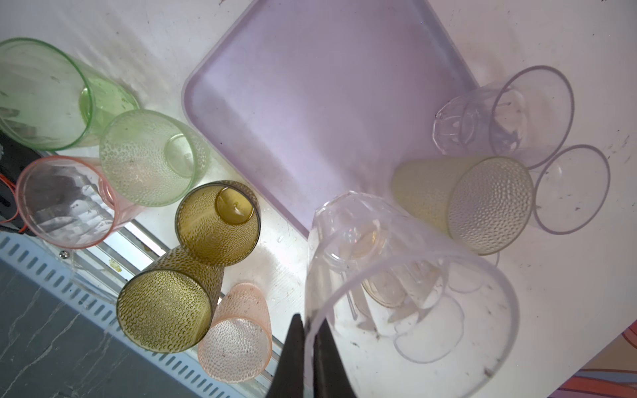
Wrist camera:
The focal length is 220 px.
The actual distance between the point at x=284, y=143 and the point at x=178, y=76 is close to 12.9 cm.
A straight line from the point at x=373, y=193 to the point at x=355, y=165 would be 4.2 cm long.
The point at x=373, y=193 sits 28.5 cm from the camera.
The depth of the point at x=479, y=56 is 27.0 cm.
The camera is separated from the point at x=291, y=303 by 30.9 cm.
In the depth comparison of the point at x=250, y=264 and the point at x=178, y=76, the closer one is the point at x=178, y=76.
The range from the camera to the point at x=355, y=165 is 27.6 cm.
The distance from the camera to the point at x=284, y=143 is 26.1 cm.
